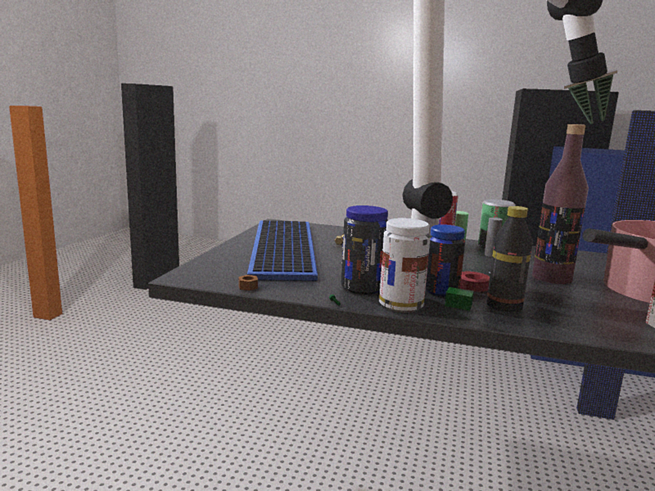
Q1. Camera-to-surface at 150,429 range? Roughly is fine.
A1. 202cm.

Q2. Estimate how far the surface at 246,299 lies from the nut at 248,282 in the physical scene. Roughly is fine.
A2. 3cm.

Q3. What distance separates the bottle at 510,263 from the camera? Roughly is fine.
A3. 86cm.

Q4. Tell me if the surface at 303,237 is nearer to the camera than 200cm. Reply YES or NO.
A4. YES.

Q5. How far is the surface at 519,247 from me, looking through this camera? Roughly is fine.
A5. 85cm.

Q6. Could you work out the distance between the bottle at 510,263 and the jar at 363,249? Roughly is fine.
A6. 24cm.

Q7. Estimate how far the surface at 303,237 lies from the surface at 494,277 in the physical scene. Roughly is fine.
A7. 49cm.

